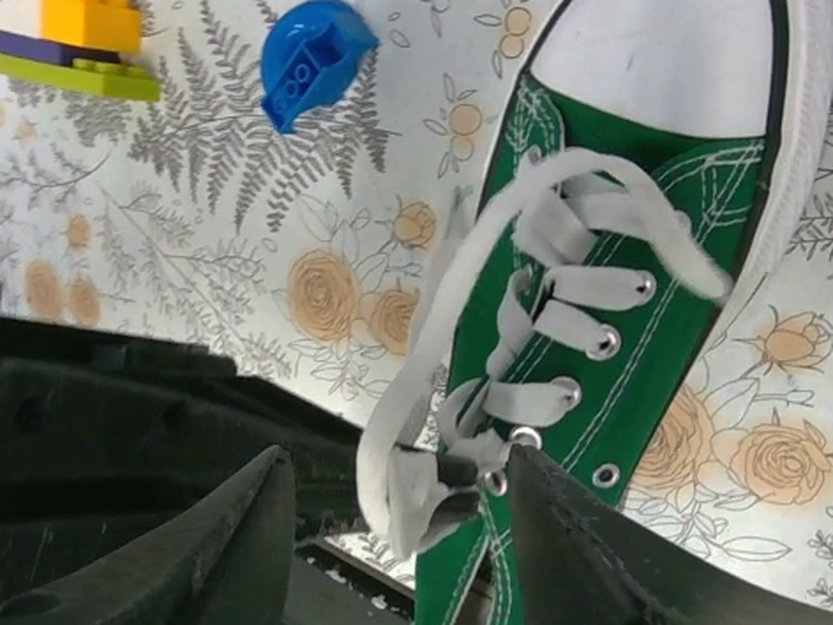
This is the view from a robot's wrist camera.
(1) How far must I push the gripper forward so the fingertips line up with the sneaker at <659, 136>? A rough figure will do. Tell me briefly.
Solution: The gripper's remaining advance to be level with the sneaker at <659, 136> is 89 mm.
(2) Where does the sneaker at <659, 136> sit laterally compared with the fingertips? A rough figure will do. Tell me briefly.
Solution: Measured sideways from the fingers, the position of the sneaker at <659, 136> is 66 mm right.
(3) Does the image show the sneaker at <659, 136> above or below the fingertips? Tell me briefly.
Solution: The sneaker at <659, 136> appears above the fingertips in the image.
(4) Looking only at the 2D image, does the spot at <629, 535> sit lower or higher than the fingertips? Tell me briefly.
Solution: In the 2D image, the spot at <629, 535> appears lower than the fingertips.
